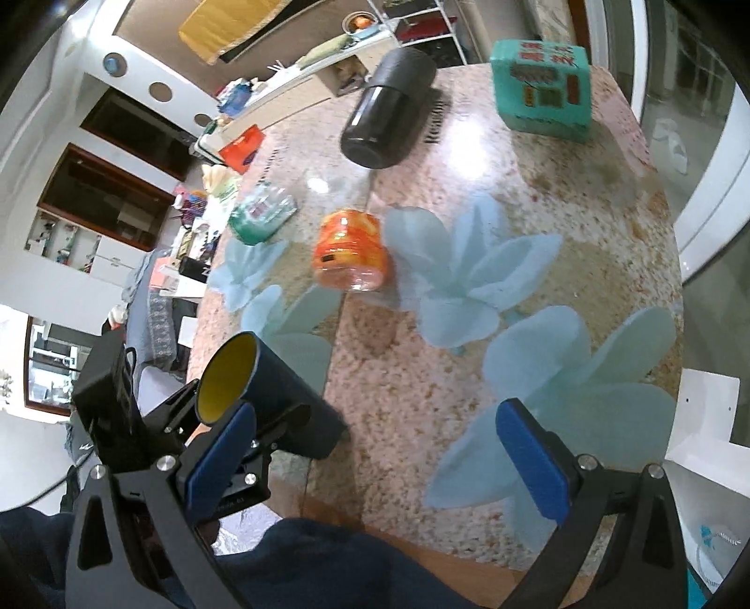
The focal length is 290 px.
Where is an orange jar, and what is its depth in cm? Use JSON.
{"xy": [350, 256], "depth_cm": 22.6}
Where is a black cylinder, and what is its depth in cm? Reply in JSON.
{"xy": [386, 121], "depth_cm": 25.6}
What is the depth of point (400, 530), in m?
0.213
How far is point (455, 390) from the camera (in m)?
0.223
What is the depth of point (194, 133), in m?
2.246
